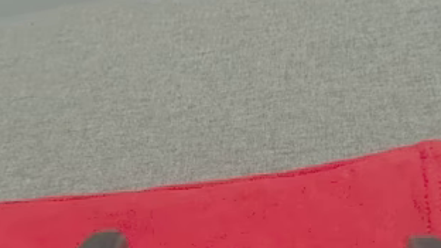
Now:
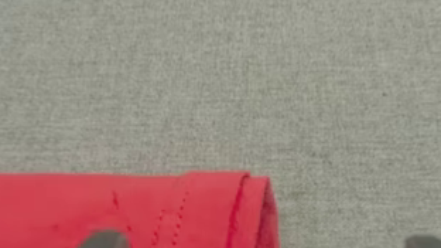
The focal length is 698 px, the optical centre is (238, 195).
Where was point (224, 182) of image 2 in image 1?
out of view
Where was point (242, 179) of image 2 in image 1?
out of view
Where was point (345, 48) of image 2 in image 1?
out of view
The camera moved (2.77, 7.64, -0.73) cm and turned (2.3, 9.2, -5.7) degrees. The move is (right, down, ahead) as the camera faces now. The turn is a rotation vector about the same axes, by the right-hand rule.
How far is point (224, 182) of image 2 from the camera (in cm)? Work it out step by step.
Match in image 1: out of view, so can't triangulate
Estimated depth ≈ 18.1 cm
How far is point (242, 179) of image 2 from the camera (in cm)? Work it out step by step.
Match in image 1: out of view, so can't triangulate
Estimated depth ≈ 18.1 cm
